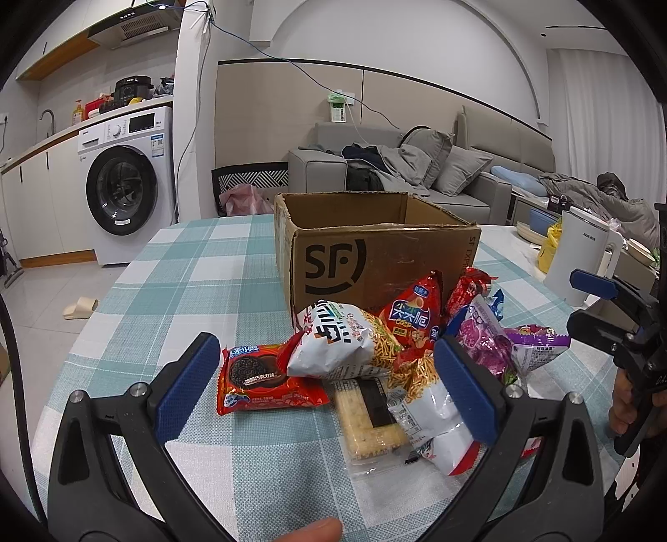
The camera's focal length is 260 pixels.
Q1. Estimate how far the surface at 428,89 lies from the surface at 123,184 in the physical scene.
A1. About 2.513 metres apart.

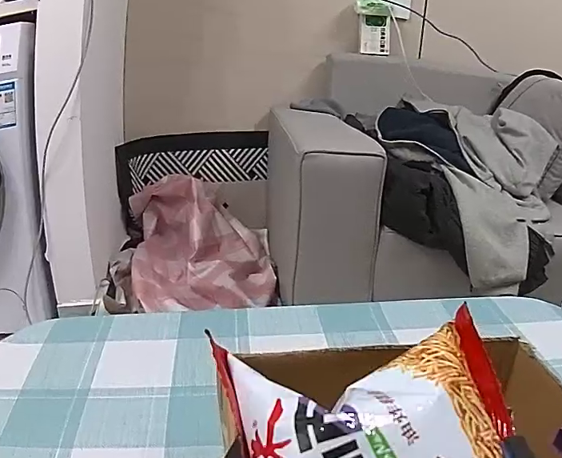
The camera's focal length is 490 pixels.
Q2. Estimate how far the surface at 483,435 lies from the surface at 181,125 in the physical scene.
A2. About 1.820 metres apart.

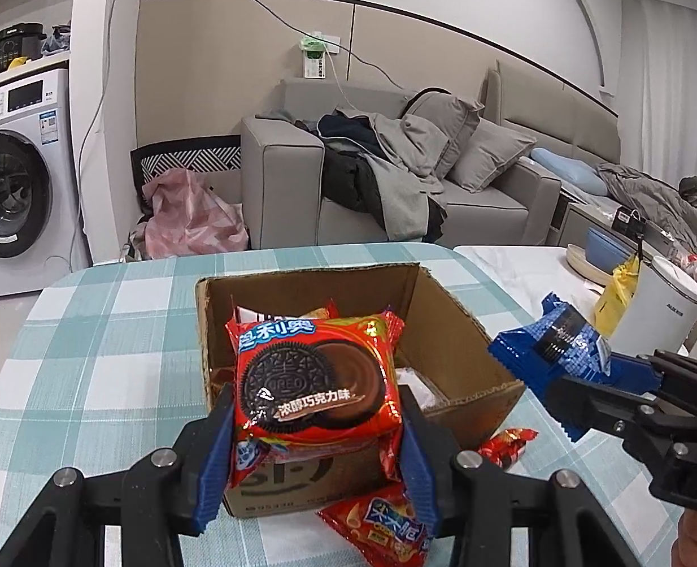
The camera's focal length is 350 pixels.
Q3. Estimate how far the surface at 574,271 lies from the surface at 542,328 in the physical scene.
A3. About 1.026 metres apart.

